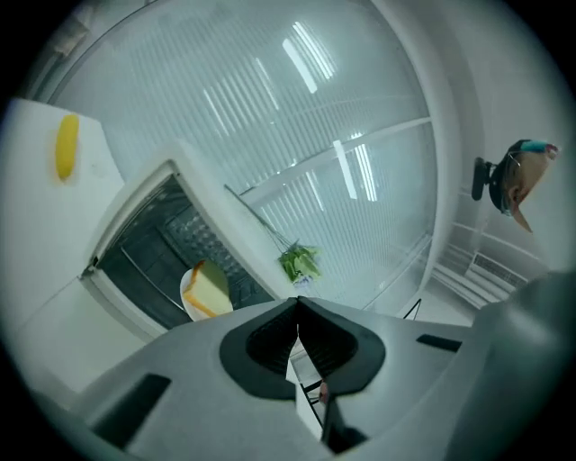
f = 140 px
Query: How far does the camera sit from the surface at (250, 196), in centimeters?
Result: 40.0 centimeters.
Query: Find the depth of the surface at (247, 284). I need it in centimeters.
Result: 43.9 centimeters.
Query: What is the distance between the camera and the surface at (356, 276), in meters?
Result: 0.737 meters.
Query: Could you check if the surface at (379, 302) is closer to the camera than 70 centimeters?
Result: No.
